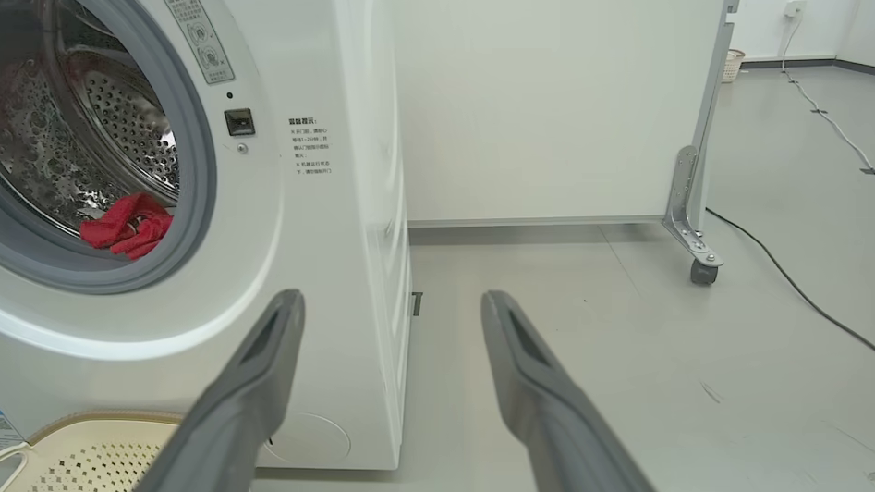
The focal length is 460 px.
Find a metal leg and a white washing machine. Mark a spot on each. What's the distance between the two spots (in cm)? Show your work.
Metal leg: at (676, 222), depth: about 92.8 cm
White washing machine: at (40, 71), depth: about 64.1 cm
Gap in the image plane: about 112.5 cm
Depth gap = 92.8 - 64.1 = 28.7 cm
Straight-line distance = sqrt(gap in the image plane^2 + depth gap^2) = sqrt(112.5^2 + 28.7^2) = 116.1 cm
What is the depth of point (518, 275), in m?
0.936
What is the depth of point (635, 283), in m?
0.883
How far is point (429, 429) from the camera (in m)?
0.631
